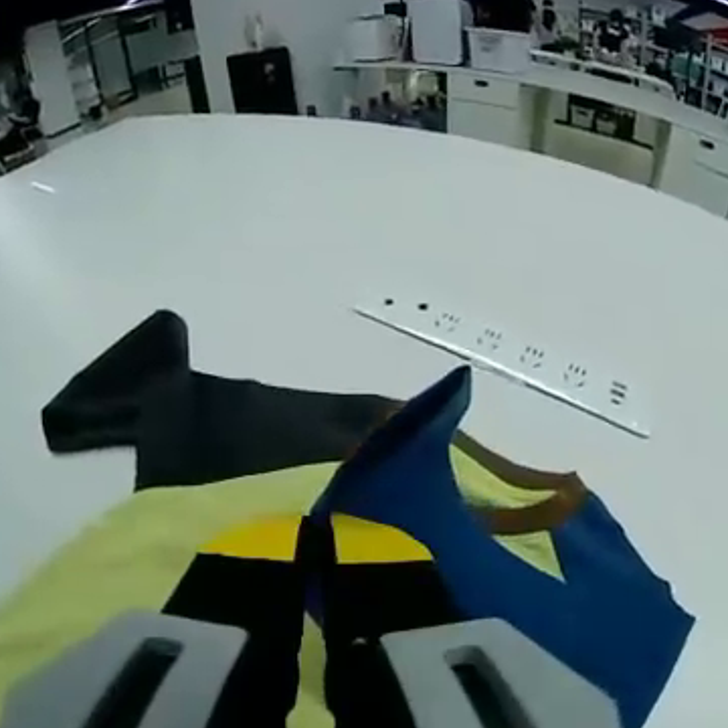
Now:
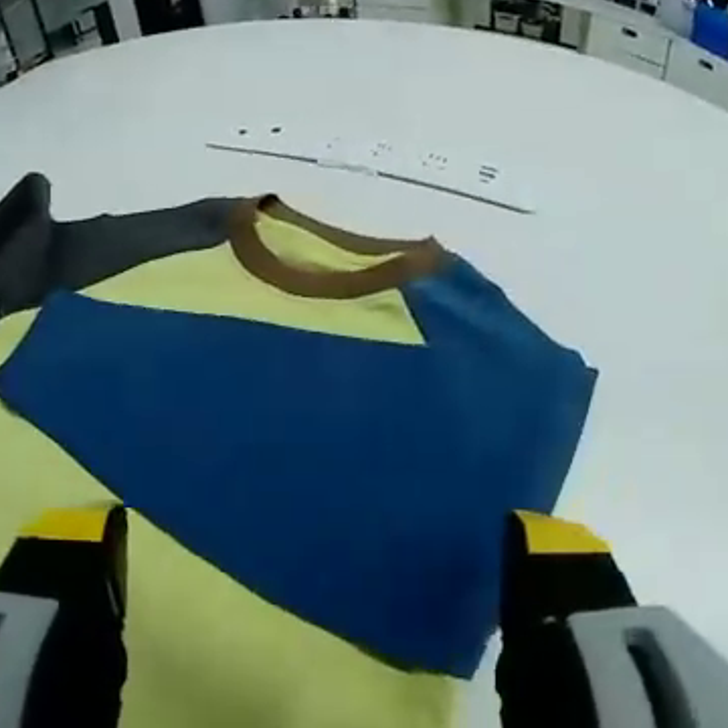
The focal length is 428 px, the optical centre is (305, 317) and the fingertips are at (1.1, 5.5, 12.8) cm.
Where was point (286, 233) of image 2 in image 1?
[459, 461]
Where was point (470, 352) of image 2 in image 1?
[597, 590]
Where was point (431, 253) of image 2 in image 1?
[576, 494]
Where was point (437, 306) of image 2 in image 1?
[576, 546]
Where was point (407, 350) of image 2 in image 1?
[550, 586]
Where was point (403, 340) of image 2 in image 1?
[547, 576]
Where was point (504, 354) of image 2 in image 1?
[618, 589]
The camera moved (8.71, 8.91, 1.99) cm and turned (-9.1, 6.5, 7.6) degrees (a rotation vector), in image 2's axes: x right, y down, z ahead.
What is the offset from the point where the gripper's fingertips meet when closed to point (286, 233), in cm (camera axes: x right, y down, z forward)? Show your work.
Match in image 1: (459, 461)
Lens distortion: too large to triangulate
Depth ≈ 26.2 cm
Right of the camera = (x − centre x) × depth ÷ focal length = (286 − 305) × 26.2 ÷ 428 = -1.2 cm
Down from the camera = (y − centre y) × depth ÷ focal length = (233 − 317) × 26.2 ÷ 428 = -5.1 cm
Offset = (right, down, depth) − fingertips = (-1.2, -5.1, 26.2) − (1.1, 5.5, 12.8) = (-2.3, -10.6, 13.4) cm
Is that point where the fingertips would close? no
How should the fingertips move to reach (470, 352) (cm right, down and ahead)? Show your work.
Match in image 1: (597, 590)
Lens distortion: too large to triangulate
Depth ≈ 19.0 cm
Right of the camera ≈ 7.7 cm
Down from the camera ≈ 1.7 cm
Offset = (right, down, depth) − fingertips = (7.7, 1.7, 19.0) − (1.1, 5.5, 12.8) = (6.6, -3.8, 6.2) cm
Is that point where the fingertips would close? no
